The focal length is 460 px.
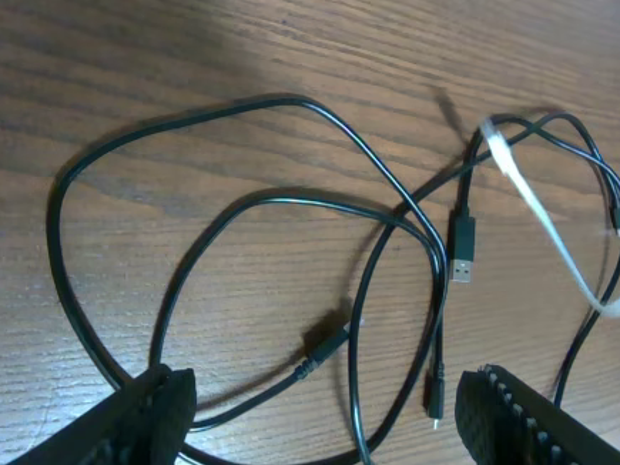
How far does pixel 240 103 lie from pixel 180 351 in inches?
4.61

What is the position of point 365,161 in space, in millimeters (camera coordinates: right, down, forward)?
(31, -39, 254)

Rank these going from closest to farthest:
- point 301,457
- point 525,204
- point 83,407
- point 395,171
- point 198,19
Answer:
point 83,407
point 198,19
point 301,457
point 395,171
point 525,204

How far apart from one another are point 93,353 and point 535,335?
0.911 feet

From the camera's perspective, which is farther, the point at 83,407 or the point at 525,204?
the point at 525,204

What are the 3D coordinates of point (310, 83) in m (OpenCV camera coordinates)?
(0.000, -0.077, 0.238)

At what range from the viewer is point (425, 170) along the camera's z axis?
27.3 cm

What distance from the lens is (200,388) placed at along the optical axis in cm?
21.1

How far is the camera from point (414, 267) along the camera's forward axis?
0.881ft

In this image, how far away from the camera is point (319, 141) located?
241 millimetres

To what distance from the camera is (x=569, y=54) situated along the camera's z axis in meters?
0.34

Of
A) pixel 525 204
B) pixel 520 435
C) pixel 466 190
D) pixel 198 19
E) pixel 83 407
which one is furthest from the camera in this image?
pixel 525 204

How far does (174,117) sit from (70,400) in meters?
0.12

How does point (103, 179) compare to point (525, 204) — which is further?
point (525, 204)

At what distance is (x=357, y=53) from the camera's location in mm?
252

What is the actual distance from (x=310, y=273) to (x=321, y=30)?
127 millimetres

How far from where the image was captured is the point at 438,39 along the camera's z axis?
28.0cm

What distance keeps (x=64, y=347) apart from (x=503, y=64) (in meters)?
0.30

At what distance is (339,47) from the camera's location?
0.25m

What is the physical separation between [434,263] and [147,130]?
173 mm

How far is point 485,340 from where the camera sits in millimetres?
295

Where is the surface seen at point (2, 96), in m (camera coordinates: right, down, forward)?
(-0.116, -0.051, 0.178)

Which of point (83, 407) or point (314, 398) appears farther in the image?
point (314, 398)
